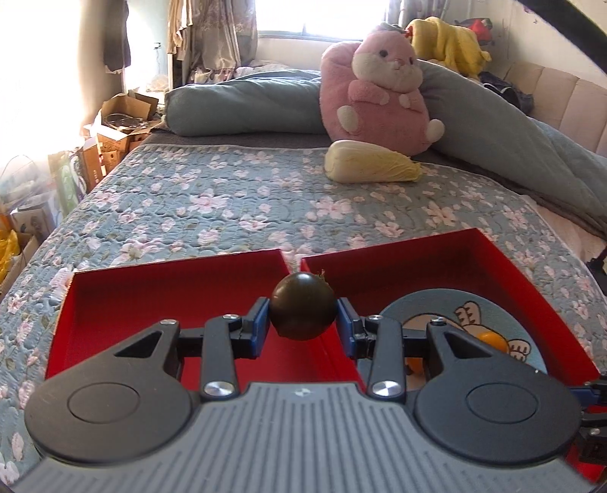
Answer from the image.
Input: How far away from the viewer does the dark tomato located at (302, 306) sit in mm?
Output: 134 millimetres.
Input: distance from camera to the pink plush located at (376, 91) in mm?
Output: 594 millimetres.
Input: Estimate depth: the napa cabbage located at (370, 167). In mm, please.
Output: 513 millimetres.
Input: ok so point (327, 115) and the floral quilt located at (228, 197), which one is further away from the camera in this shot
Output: Point (327, 115).
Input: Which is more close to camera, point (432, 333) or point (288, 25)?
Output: Point (432, 333).
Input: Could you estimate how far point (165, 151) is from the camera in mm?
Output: 603 millimetres.
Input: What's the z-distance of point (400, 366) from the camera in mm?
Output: 68 millimetres.
